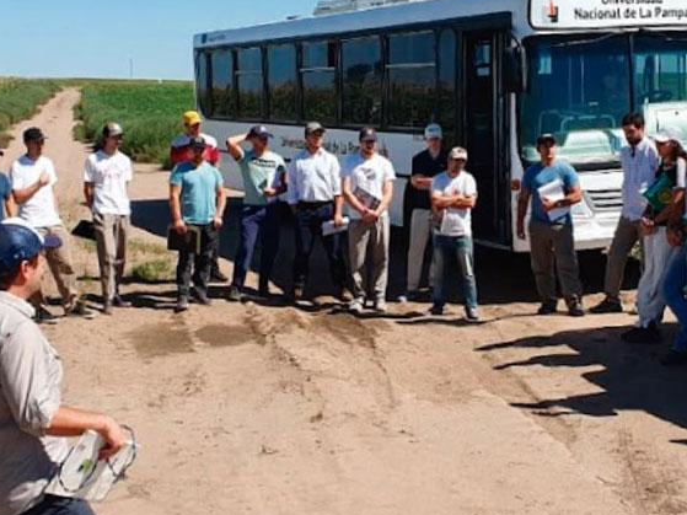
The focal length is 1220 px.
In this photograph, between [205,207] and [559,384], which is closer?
[559,384]

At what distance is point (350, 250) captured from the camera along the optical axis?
12.0m

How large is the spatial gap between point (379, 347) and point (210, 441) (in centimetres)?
284

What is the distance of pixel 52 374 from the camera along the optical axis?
4.00 meters

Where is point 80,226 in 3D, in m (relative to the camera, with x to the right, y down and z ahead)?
(-2.54, -0.30, 11.86)

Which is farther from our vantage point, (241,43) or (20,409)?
(241,43)

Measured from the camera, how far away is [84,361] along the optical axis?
10223mm

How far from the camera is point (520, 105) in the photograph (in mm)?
11817

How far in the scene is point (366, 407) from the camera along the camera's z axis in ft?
28.2

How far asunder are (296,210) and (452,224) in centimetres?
197

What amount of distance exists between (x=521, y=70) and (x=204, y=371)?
4352mm

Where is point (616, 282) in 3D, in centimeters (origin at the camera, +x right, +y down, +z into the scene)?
(253, 23, 1129)

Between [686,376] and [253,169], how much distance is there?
5.24m

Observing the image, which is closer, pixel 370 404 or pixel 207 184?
pixel 370 404

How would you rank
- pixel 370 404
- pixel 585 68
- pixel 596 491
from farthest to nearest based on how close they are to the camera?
pixel 585 68 > pixel 370 404 > pixel 596 491

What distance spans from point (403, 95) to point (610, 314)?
4130 millimetres

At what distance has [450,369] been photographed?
9.61 m

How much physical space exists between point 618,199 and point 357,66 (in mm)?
4587

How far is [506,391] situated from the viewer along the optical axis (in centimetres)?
889

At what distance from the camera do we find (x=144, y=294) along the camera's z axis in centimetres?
1315

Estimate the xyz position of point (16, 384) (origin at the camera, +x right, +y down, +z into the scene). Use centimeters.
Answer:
(-103, 40, 387)

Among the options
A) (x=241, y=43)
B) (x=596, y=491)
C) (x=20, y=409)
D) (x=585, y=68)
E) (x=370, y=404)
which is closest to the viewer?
(x=20, y=409)

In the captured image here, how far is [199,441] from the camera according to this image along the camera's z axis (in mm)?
7921
